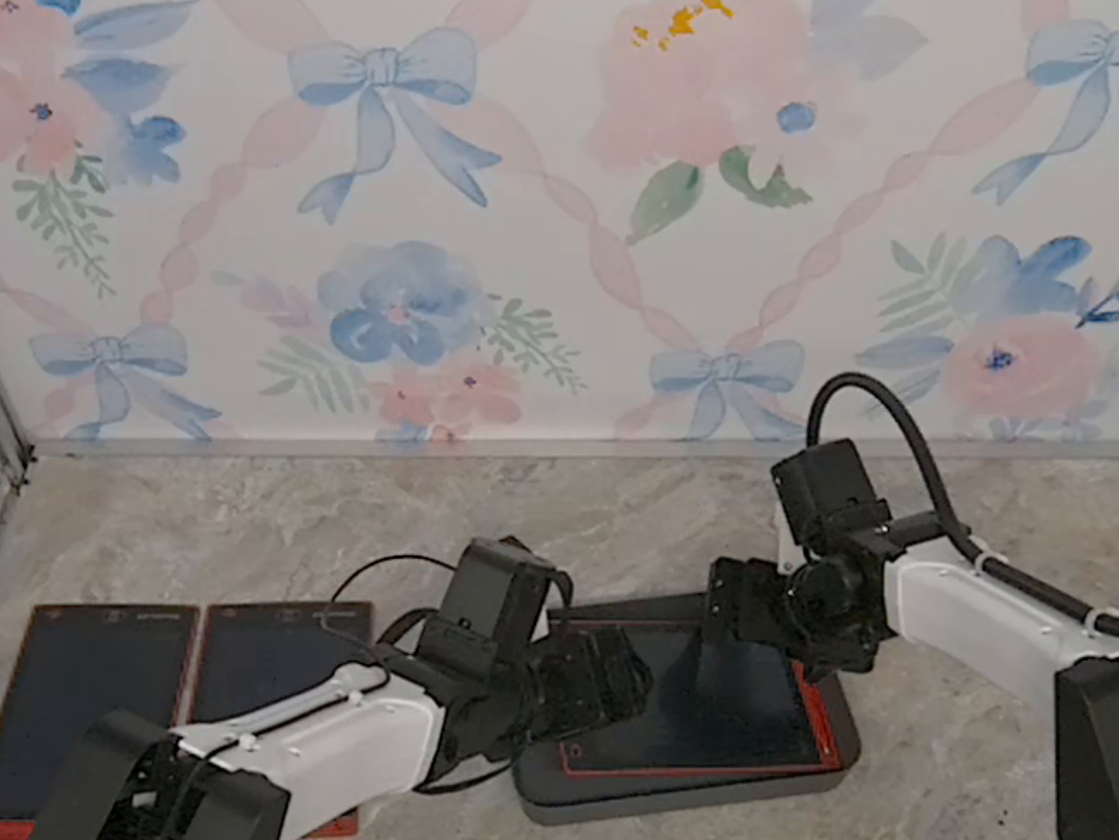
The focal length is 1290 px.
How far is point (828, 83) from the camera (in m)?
0.990
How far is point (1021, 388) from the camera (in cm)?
121.7
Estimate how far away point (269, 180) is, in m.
1.044
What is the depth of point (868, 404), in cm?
122.9
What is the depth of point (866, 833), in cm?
98.0
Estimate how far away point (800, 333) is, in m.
1.170
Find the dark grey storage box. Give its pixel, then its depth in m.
(537, 780), 0.990 m
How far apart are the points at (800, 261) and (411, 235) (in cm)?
33.4
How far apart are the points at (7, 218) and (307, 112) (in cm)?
27.4
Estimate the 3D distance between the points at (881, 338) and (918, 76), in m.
0.252
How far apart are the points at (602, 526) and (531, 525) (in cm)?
6.5
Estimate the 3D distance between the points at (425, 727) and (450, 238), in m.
0.544
